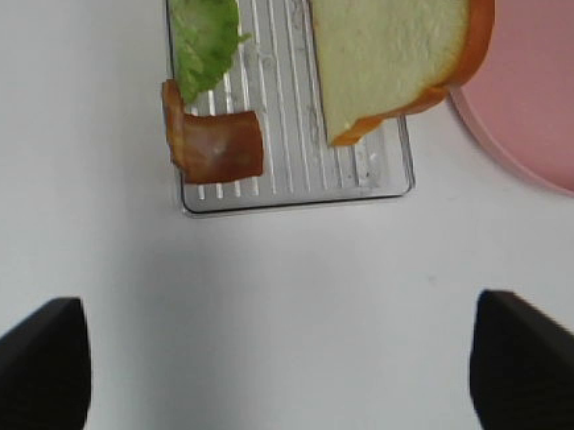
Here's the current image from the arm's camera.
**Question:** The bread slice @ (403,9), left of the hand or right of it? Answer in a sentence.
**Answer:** With the gripper as reference, the bread slice @ (403,9) sits to the right.

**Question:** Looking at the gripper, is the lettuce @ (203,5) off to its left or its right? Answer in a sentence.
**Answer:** To reach the lettuce @ (203,5), the hand has to go left.

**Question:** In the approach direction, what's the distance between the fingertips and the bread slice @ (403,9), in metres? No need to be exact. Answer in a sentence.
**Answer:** Along where the gripper points, the separation between its tips and the bread slice @ (403,9) is 0.24 metres.

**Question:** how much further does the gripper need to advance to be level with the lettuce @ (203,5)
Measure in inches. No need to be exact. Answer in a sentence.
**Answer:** Along where the gripper points, the separation between its tips and the lettuce @ (203,5) is 12 inches.

